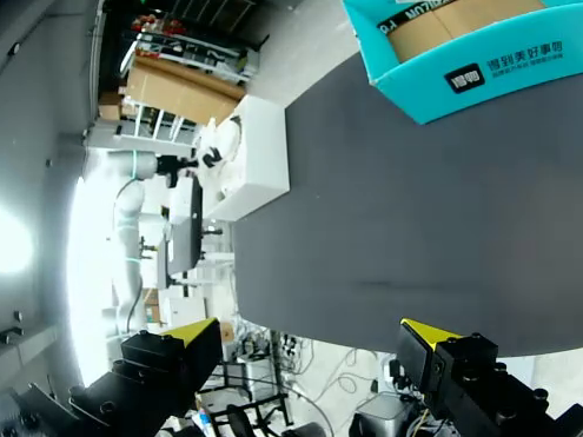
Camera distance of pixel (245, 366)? Around 1.8 m
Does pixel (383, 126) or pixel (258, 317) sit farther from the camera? Pixel (258, 317)
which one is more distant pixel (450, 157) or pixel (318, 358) Pixel (318, 358)
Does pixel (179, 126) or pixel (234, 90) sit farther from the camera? Pixel (179, 126)
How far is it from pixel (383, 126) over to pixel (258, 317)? Around 0.7 m
